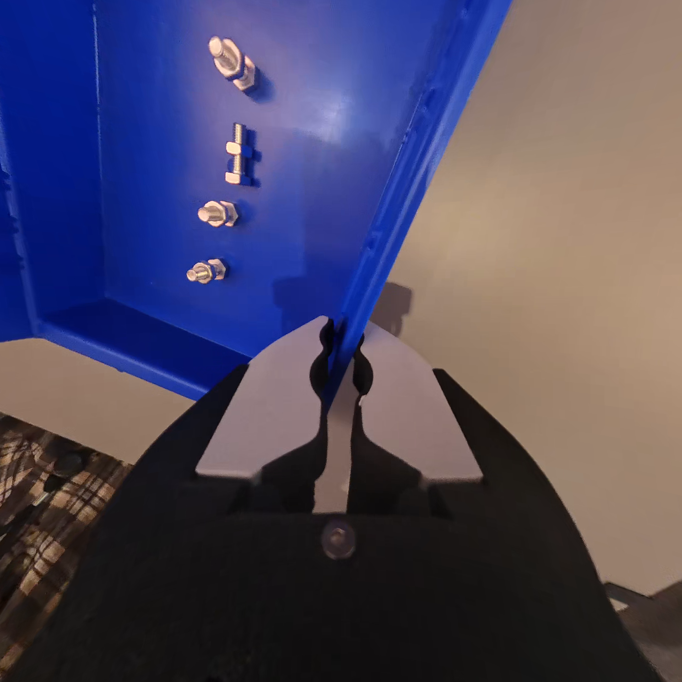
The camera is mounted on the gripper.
If I'm looking through this camera, how far away is the spot at pixel x=327, y=43?

About 0.141 m

What's the 3D distance the spot at pixel x=574, y=482 to the spot at pixel x=499, y=375?

About 0.123 m

Find the depth of the spot at pixel x=574, y=482.

About 0.236 m

Guess how far the spot at pixel x=435, y=126 is from the lens.

About 0.077 m

Which has the lower depth value, the spot at pixel x=662, y=475 or the spot at pixel x=256, y=242?

The spot at pixel x=256, y=242

How far back is the spot at pixel x=63, y=563 relative to the spot at pixel x=499, y=375, as seen by the camera?

About 0.136 m

